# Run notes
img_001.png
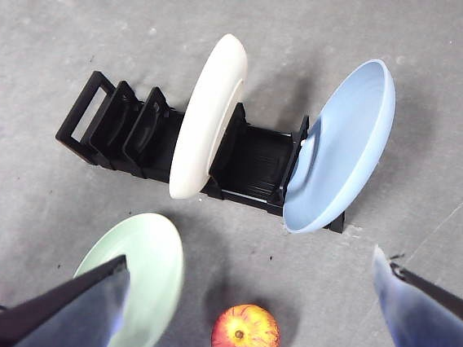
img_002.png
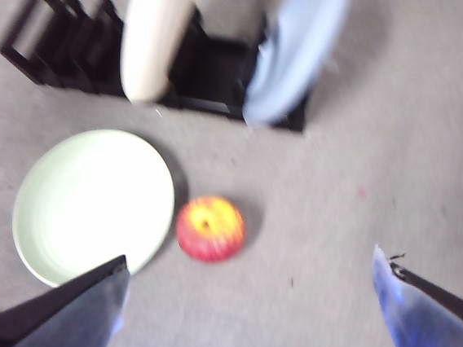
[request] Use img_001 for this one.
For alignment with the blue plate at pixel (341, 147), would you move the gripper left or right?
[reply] right
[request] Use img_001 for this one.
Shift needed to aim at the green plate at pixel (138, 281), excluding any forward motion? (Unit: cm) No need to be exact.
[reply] Move 15 centimeters left and 21 centimeters down.
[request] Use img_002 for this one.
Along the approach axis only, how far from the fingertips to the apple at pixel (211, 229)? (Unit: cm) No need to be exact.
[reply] Approximately 22 centimeters.
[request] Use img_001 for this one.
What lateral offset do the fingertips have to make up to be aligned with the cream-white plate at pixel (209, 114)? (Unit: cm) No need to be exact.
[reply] 4 centimeters left, approximately.
